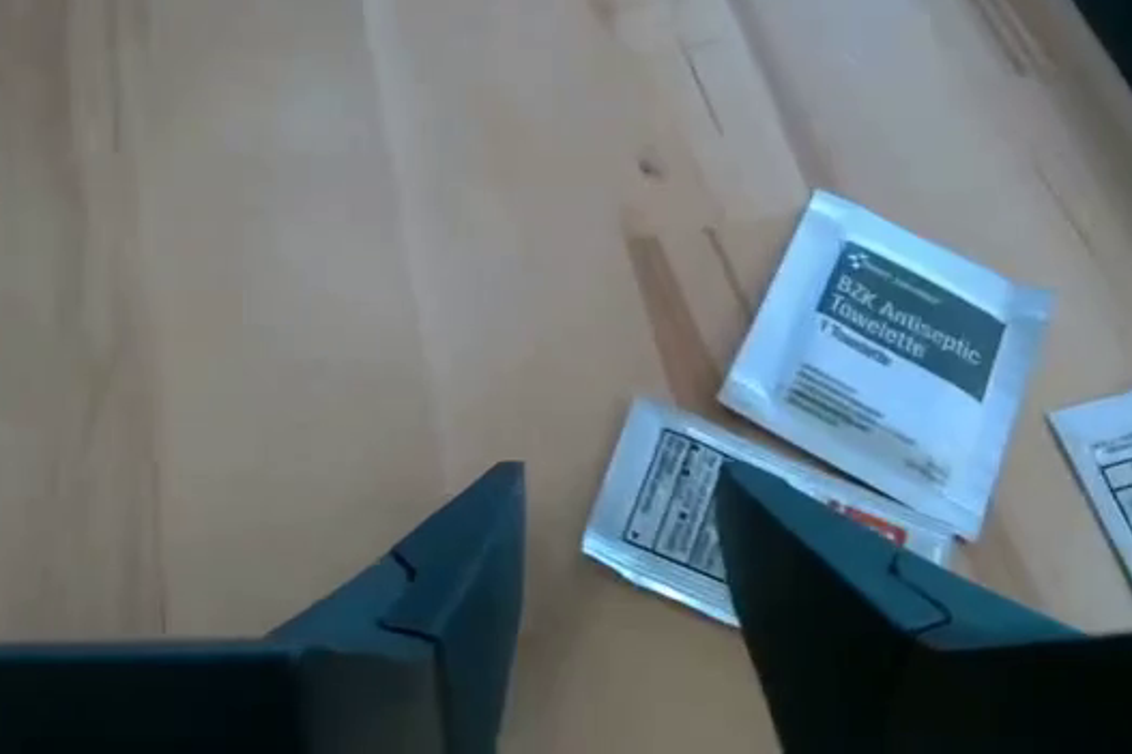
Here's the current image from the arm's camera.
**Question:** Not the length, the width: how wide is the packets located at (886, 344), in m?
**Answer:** 0.05 m

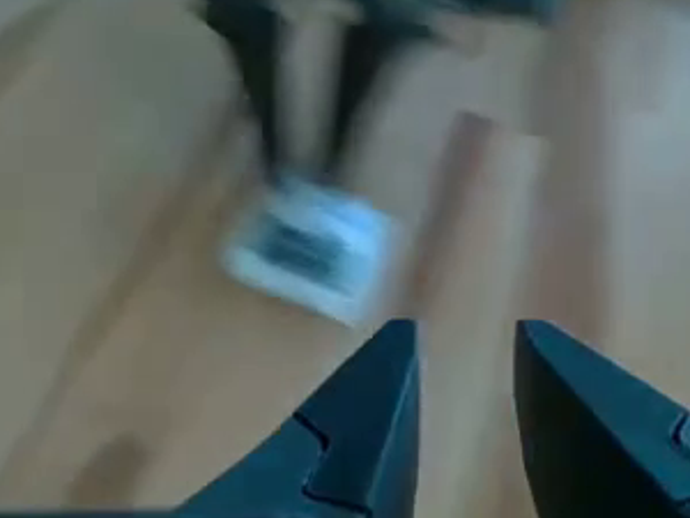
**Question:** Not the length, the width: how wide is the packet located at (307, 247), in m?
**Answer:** 0.06 m

